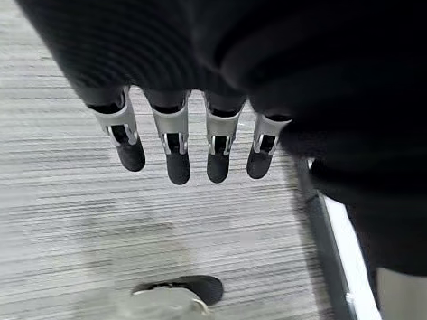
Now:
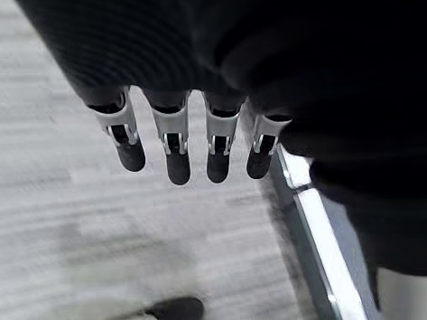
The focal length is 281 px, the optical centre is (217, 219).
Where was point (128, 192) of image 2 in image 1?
[158, 178]
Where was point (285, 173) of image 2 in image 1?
hidden
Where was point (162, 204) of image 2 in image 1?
[190, 191]
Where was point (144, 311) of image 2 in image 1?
[170, 289]
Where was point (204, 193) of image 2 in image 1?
[229, 182]
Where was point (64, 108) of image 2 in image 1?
hidden
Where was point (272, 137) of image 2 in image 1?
on the gripper
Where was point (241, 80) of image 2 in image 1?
on the gripper
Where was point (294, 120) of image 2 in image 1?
on the gripper
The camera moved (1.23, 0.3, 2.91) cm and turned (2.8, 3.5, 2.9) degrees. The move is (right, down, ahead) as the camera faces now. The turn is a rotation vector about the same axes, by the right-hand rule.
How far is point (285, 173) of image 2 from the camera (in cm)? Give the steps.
In image 1: hidden, so can't triangulate
Depth ≈ 60.5 cm
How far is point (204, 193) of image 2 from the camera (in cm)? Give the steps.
In image 1: (229, 182)
Lens distortion: small
Without the rotation = (229, 182) rotated by (-2.8, -3.5, -2.9) degrees = (210, 196)
Parallax in x = 210 - 204 = 6 px, too small to triangulate
Depth ≈ 59.1 cm
